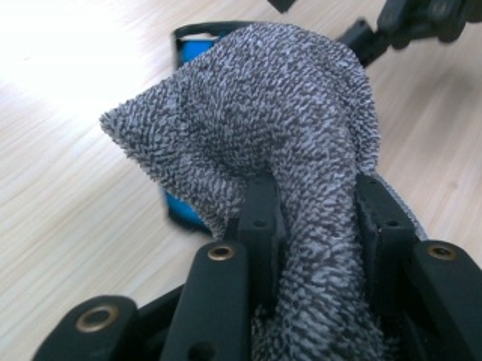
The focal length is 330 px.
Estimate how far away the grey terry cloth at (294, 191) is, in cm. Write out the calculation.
Real size ≈ 8.1 cm
Opposite edges: (204, 54), (364, 297)
Apparent size = √((364 - 204)² + (297 - 54)²) = 291 px
Depth = focal length × real size / apparent size = 330 × 8.1 / 291 = 9.2 cm
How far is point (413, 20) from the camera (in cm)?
15.2
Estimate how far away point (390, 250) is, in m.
0.071
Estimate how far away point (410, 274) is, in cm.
6.8
